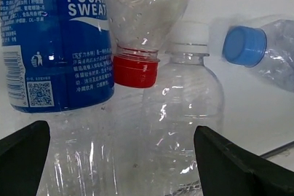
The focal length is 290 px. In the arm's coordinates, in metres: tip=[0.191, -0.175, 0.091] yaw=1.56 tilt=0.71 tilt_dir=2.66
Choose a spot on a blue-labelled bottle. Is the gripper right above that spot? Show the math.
Blue-labelled bottle: at (56, 43)
Spot straight below the gripper: (86, 93)
Gap right in the image ≈ -0.028 m
Gap up in the image ≈ 0.044 m
Image right, in the arm's axes = (cos(yaw), sin(yaw)) = (cos(1.56), sin(1.56)) = (0.011, 1.000)
Image up, in the arm's axes = (-sin(yaw), cos(yaw)) = (-1.000, 0.011)
Move = gap right × image right + gap up × image up = -0.028 × (0.011, 1.000) + 0.044 × (-1.000, 0.011) = (-0.044, -0.028) m
Goal = tip + move = (0.191, -0.175) + (-0.044, -0.028) = (0.147, -0.203) m
Distance to move = √((-0.044)² + (-0.028)²) = 0.052 m
Lined up (within 0.02 m)? 0.052 ≥ 0.02, so no
